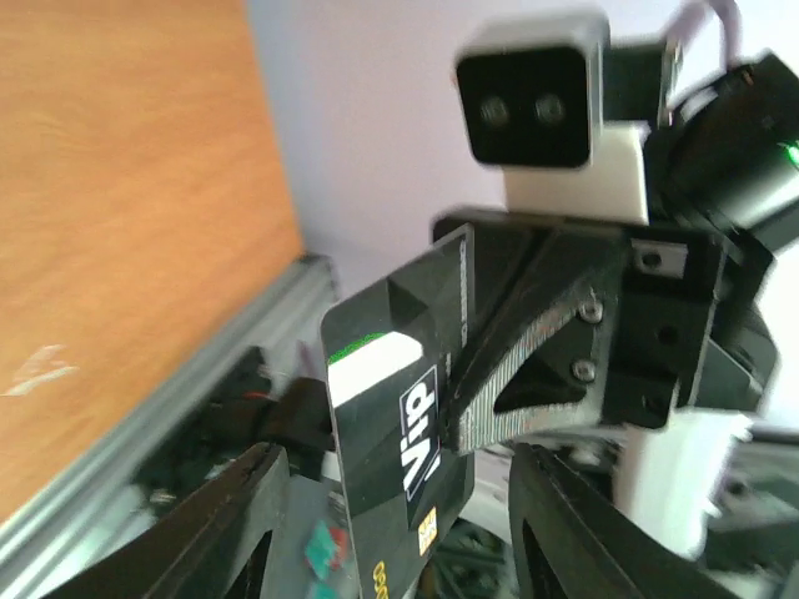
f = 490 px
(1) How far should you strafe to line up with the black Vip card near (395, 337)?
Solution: Left 0.1 cm
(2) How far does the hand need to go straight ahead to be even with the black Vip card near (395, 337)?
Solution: 1.0 cm
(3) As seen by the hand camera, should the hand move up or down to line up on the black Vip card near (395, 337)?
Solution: Up
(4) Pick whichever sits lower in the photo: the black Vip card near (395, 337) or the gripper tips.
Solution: The gripper tips
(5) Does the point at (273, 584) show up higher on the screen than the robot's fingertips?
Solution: No
